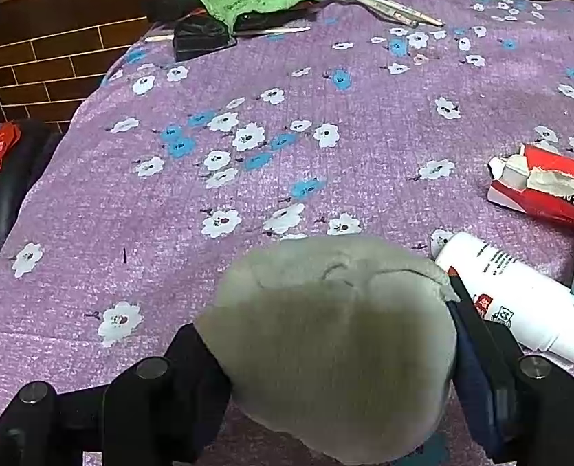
What depth would a depth sensor at the camera report for the spot at pixel (60,261)? Answer: 0.211m
So how far is the spot at pixel (181,29) from the spot at pixel (45,149)? Answer: 0.580m
Need depth of the spot at pixel (45,149) from the camera. Answer: 0.806m
